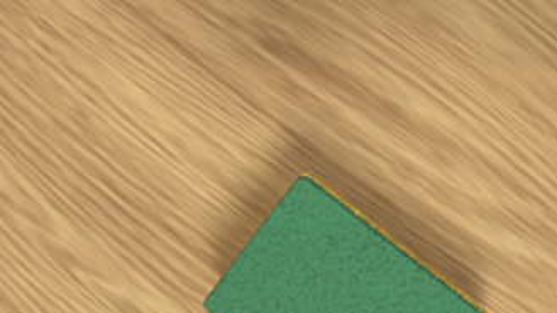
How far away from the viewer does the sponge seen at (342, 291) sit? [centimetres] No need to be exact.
About 18 centimetres.
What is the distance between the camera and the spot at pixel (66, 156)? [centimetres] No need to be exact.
About 23 centimetres.
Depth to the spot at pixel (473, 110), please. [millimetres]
The depth is 198 millimetres.
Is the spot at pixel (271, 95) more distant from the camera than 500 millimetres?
no
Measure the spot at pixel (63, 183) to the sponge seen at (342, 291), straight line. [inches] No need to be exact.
Close to 6 inches.
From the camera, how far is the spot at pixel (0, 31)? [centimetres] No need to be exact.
23 centimetres, roughly.
